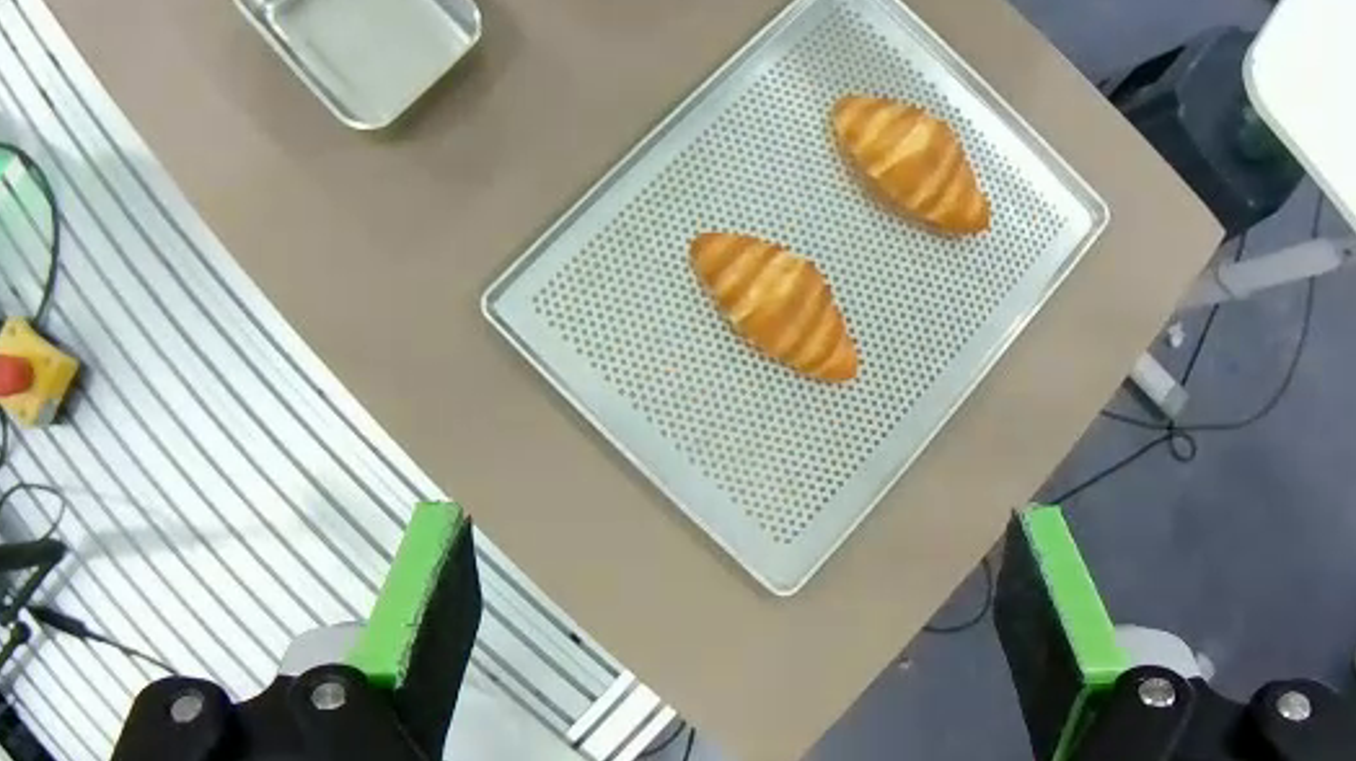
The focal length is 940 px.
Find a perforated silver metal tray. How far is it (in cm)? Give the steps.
Pixel: (775, 459)
Opposite edges: (661, 125), (948, 413)
Span in the image = √((948 − 661)² + (413 − 125)²) = 407 px
Real span ≈ 30.6 cm
Depth = focal length × real span ÷ span in the image = 940 × 30.6 ÷ 407 = 70.7 cm
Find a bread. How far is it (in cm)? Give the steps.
Pixel: (762, 286)
Opposite edges: (691, 259), (849, 338)
Span in the image = √((849 − 691)² + (338 − 259)²) = 177 px
Real span ≈ 12.4 cm
Depth = focal length × real span ÷ span in the image = 940 × 12.4 ÷ 177 = 65.9 cm
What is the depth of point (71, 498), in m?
0.695
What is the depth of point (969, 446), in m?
0.689
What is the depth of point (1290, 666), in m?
1.623
